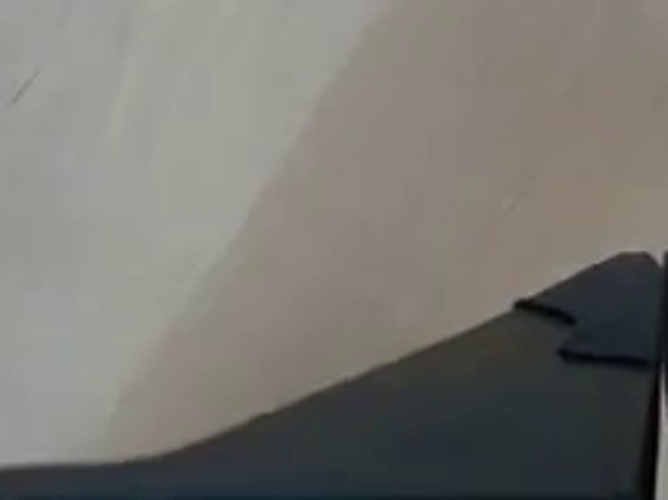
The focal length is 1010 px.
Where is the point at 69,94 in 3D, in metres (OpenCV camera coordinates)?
(-0.056, -0.034, 0.233)

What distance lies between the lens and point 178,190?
23.8 cm

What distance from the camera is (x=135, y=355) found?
0.25 meters

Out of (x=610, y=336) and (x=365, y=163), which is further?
(x=365, y=163)

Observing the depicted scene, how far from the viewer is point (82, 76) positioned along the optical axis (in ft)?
0.76

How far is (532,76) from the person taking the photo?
0.23 meters

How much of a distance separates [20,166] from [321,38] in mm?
71

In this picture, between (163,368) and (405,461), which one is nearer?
(405,461)

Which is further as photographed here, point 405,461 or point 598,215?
point 598,215

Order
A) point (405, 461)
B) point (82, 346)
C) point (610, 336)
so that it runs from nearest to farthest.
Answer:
point (405, 461), point (610, 336), point (82, 346)

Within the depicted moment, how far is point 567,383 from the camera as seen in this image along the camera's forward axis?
6.1 cm

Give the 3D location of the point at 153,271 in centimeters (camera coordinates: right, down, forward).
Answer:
(-3.9, 0.4, 24.4)

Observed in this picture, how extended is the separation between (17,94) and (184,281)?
54mm

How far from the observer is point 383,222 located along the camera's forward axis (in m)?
0.24

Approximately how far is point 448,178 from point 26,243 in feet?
0.31

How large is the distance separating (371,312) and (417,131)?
4.4cm

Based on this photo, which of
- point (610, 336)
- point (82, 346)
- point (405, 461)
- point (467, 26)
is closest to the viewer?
point (405, 461)

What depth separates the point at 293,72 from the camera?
9.00 inches

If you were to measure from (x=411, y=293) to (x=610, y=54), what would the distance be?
7.3cm

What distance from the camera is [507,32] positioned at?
0.22m

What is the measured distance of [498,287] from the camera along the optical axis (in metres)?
0.24

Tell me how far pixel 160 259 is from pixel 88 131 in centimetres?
3.2

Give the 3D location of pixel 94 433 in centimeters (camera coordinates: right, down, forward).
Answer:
(-5.3, 4.2, 25.6)
